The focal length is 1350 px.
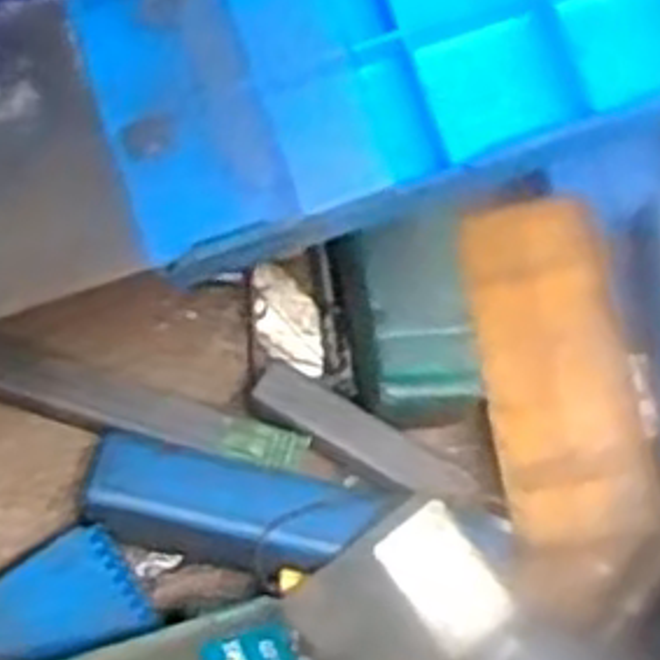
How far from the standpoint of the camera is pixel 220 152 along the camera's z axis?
0.18 meters

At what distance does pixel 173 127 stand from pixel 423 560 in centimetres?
14.9

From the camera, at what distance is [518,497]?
13.17 inches

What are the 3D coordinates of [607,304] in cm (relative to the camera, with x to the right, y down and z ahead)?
(7.0, -0.6, 34.1)

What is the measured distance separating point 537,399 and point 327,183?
17.4 cm

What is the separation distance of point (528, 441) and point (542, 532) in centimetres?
2.4

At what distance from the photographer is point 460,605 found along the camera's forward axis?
29.7 cm

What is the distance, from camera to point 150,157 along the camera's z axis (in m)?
0.18

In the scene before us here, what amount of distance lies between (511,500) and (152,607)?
0.09 m

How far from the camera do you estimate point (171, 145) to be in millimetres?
183

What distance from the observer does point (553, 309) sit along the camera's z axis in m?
0.35

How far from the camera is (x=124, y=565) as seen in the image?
12.31 inches

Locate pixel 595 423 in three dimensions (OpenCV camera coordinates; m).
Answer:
(0.066, 0.023, 0.334)

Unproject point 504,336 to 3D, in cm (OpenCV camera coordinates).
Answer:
(4.5, 0.2, 34.9)

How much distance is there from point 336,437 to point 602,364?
6.9cm

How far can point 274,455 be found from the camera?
0.33m

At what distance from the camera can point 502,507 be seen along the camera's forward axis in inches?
13.11
